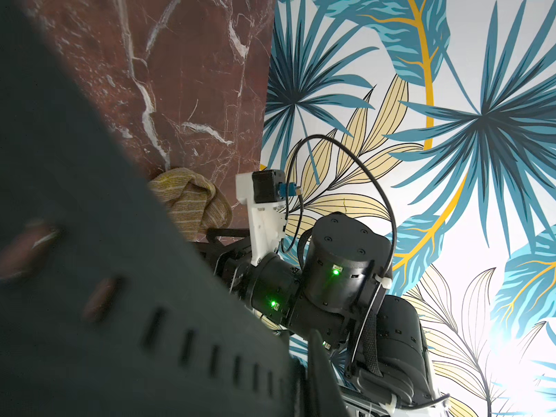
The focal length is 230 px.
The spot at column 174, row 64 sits 29.7cm from the camera.
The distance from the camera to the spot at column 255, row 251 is 23.6cm.
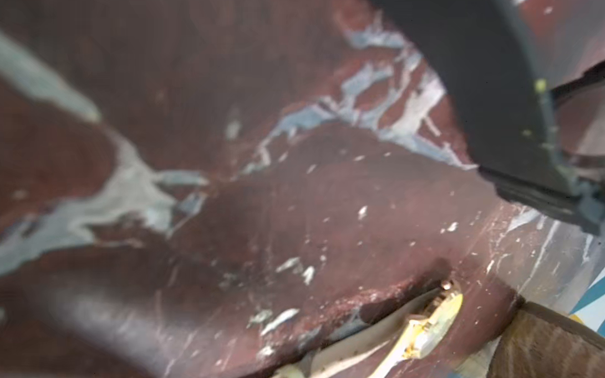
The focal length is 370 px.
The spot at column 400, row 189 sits 11.0cm from the camera.
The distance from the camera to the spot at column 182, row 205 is 6.6cm.
